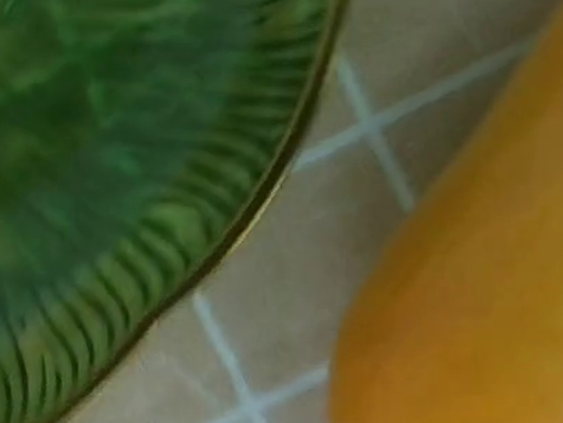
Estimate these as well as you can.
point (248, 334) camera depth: 26.0 cm
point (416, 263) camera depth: 20.7 cm
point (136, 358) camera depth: 27.0 cm
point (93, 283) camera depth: 24.6 cm
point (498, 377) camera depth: 19.6 cm
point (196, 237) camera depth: 23.8 cm
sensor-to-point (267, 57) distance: 24.7 cm
